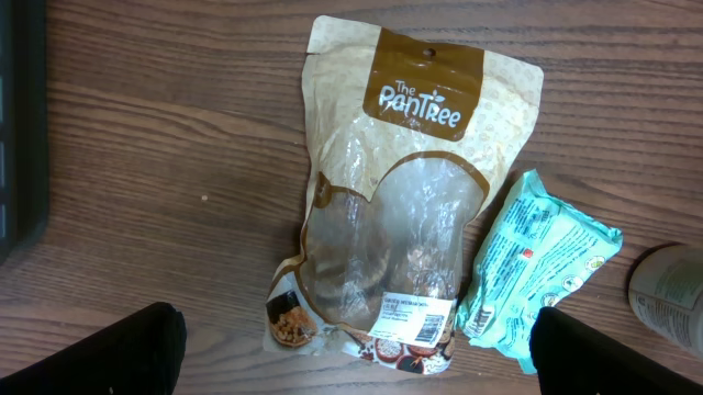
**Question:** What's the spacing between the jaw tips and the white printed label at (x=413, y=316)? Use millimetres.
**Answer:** 146 mm.

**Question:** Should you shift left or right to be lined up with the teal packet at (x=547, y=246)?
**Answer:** Right.

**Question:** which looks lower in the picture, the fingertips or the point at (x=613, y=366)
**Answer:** The point at (x=613, y=366).

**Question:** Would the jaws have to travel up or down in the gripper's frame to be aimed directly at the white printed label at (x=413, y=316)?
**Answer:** Down.

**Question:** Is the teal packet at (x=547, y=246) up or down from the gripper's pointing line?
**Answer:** Down.

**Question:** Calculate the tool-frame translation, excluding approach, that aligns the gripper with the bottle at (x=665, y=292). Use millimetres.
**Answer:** 206 mm right, 86 mm down.

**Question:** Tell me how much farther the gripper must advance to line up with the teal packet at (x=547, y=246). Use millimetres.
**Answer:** 119 mm.

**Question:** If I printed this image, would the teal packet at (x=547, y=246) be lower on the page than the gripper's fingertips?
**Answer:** No.

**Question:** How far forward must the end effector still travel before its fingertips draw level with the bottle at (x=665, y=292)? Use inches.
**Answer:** 4.4 in.

